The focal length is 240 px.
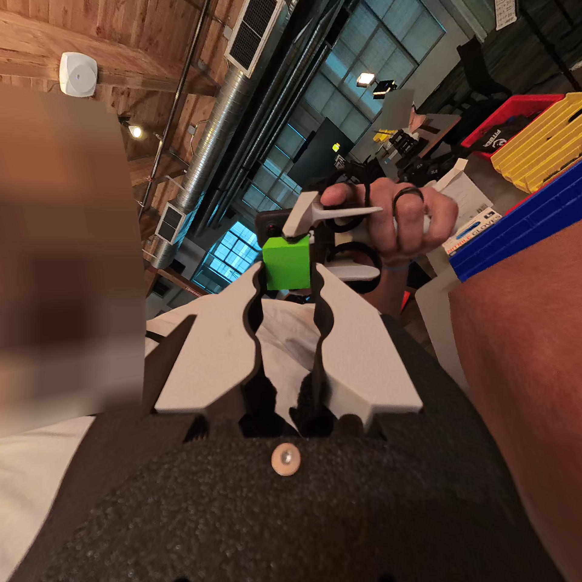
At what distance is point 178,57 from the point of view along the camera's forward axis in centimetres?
292.9

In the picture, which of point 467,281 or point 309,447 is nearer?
point 309,447

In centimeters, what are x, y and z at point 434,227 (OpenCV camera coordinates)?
(11.4, -5.1, 19.3)

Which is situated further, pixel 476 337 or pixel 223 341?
pixel 476 337

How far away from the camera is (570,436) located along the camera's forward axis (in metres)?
0.095

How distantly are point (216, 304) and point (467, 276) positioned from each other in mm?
587

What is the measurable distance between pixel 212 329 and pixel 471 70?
146.47 inches

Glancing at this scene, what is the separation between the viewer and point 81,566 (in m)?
0.037

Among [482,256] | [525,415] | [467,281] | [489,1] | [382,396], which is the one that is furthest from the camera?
[489,1]

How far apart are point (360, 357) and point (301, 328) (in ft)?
1.123

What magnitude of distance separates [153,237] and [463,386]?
5.275m

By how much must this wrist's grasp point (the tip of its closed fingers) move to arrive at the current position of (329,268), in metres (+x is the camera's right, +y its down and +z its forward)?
(0.030, -0.002, 0.035)

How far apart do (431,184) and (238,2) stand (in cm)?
364.9

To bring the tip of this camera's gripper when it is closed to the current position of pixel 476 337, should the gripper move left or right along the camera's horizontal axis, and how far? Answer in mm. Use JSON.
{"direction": "right", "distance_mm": 129}

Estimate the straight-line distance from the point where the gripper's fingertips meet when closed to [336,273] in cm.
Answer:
4.2

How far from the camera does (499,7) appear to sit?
5.993 ft

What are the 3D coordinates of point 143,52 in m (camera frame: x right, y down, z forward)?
(-1.467, -2.373, 2.433)

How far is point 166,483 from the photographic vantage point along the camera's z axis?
0.152 feet

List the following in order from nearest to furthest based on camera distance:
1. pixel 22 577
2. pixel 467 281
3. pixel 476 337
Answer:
pixel 22 577, pixel 476 337, pixel 467 281

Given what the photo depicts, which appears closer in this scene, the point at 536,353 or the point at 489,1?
the point at 536,353

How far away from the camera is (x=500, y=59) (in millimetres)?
4059

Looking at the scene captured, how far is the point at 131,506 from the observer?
0.043m

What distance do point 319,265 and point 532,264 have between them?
157mm

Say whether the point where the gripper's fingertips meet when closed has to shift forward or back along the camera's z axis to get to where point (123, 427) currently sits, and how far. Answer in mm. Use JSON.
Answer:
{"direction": "back", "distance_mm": 93}

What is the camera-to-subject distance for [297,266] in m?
0.135

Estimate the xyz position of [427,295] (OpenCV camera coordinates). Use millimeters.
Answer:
(367, 11, 657)

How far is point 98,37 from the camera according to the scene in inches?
78.98
